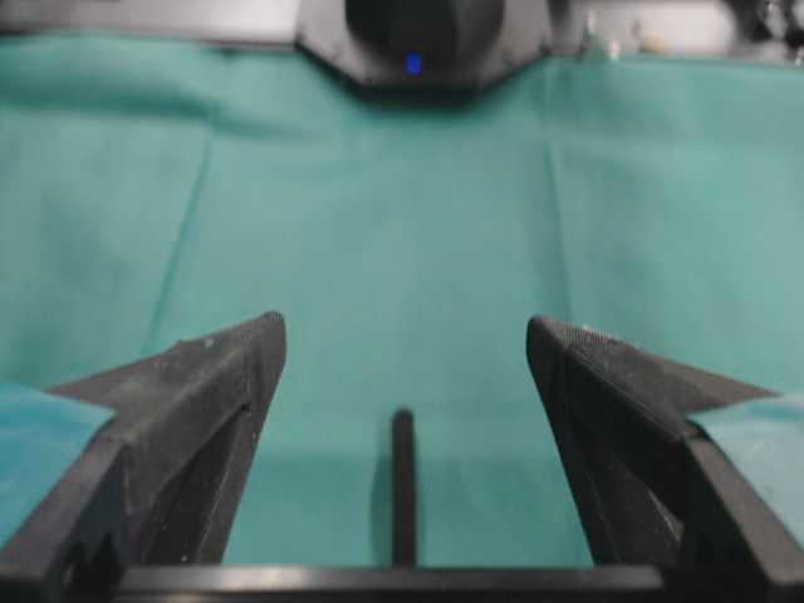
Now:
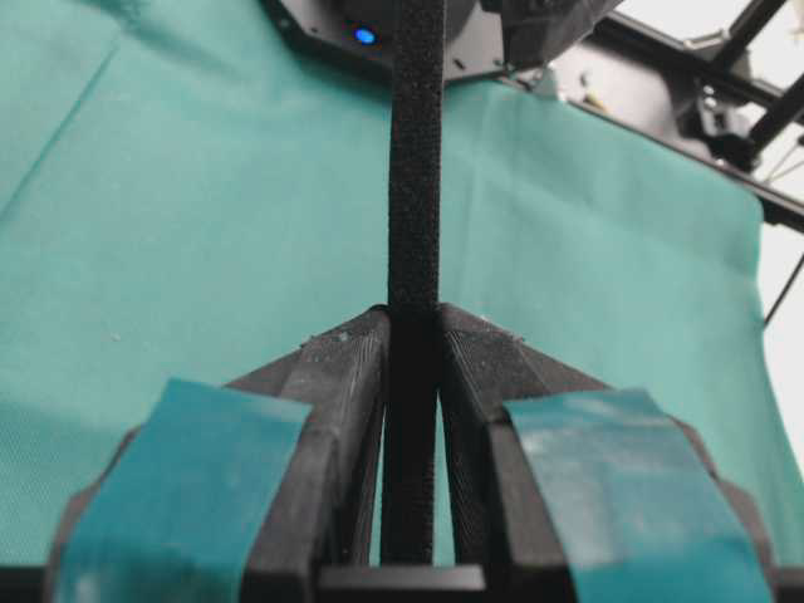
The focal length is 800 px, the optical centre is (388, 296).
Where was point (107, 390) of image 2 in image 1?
[277, 420]
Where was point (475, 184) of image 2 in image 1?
[553, 156]
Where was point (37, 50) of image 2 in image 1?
[148, 171]
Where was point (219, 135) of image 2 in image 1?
[313, 189]
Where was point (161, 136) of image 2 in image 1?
[265, 205]
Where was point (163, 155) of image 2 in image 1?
[271, 220]
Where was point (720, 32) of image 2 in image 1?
out of view
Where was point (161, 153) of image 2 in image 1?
[269, 219]
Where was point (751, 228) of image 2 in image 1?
out of view
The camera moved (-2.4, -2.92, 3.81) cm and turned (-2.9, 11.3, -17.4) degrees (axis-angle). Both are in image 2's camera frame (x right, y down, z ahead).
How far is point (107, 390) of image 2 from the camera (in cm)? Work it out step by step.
Match in image 1: (277, 420)
Lens distortion: small
Without the rotation = (277, 420) rotated by (2.9, -11.3, 17.4) degrees = (85, 320)
Parallax in y = 320 - 390 = -70 px
Pixels from centre = 320 - 296 = 24 px
Depth = (focal length × move down - pixels from centre × move ahead) / parallax = (800 × (-2.92) - 24 × 3.81) / (-70) = (-2336 - 91.44) / (-70) = -2427.44 / (-70) = 34.7 cm
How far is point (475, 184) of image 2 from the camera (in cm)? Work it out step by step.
Match in image 1: (553, 156)
Lens distortion: small
Without the rotation = (553, 156) rotated by (2.9, -11.3, 17.4) degrees = (436, 150)
Parallax in x = 436 - 475 = -39 px
Pixels from centre = 436 - 388 = 48 px
Depth = (focal length × move right - pixels from centre × move ahead) / parallax = (800 × (-2.4) - 48 × 3.81) / (-39) = (-1920 - 182.88) / (-39) = -2102.88 / (-39) = 53.9 cm
